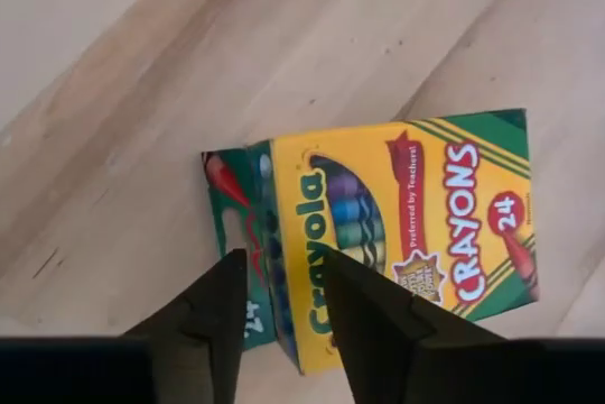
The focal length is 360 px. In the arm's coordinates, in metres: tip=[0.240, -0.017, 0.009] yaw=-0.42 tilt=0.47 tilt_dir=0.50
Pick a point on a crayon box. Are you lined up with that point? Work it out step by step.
Crayon box: at (399, 192)
Where the gripper would land: (287, 268)
Offset right in the picture ≈ 0.029 m
Offset up in the picture ≈ 0.023 m
Picture right, in the arm's axes = (cos(yaw), sin(yaw)) = (cos(-0.42), sin(-0.42)) = (0.913, -0.408)
Picture up, in the arm's axes = (-sin(yaw), cos(yaw)) = (0.408, 0.913)
Move = offset right × picture right + offset up × picture up = 0.029 × (0.913, -0.408) + 0.023 × (0.408, 0.913) = (0.036, 0.009) m
Goal = tip + move = (0.240, -0.017) + (0.036, 0.009) = (0.276, -0.008) m
Length of the move = √(0.036² + 0.009²) = 0.037 m
Lined up (within 0.02 m)? 0.037 ≥ 0.02, so no
